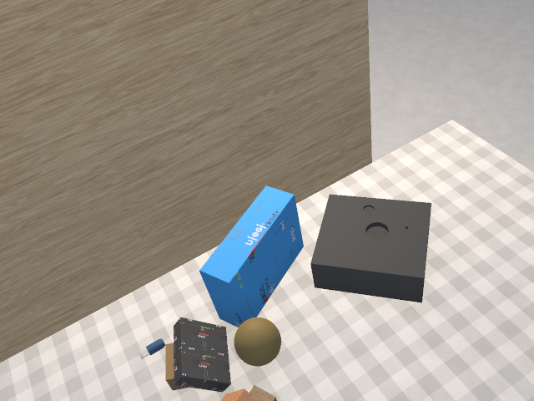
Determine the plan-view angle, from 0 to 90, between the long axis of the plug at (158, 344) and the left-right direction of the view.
roughly 31 deg

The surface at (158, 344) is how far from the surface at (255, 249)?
roughly 9.2 inches

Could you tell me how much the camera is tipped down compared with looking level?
roughly 45 deg

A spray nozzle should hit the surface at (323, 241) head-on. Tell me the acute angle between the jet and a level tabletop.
roughly 90 deg

